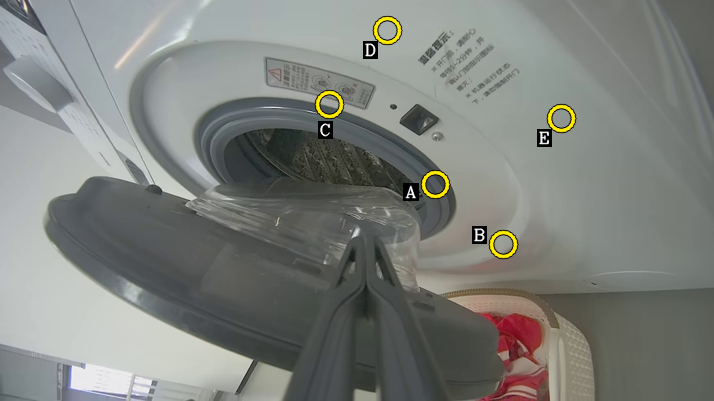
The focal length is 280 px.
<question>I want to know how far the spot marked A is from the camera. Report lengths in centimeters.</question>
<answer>24.9 cm.</answer>
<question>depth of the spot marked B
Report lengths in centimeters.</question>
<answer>32.1 cm.</answer>
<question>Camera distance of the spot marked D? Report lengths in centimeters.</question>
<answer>11.8 cm.</answer>
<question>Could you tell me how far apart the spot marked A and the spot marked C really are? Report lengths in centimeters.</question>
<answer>12.2 cm.</answer>
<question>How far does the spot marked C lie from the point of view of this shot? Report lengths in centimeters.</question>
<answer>18.7 cm.</answer>
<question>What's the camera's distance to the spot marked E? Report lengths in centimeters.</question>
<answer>13.8 cm.</answer>
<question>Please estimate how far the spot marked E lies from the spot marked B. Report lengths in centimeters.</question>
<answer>21.8 cm.</answer>
